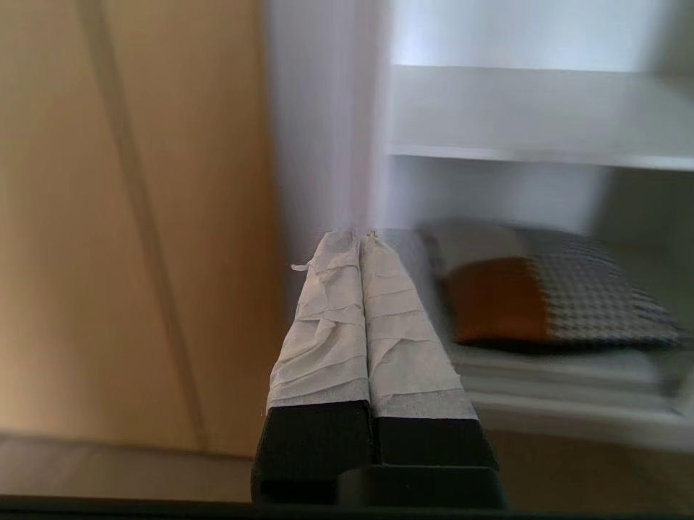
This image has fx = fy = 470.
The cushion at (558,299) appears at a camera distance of 98cm.
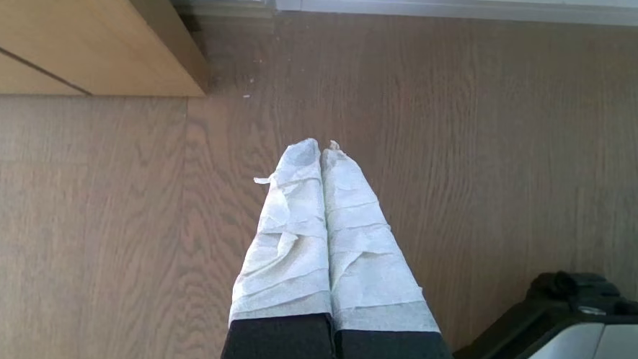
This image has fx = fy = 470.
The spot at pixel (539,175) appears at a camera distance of 68cm.
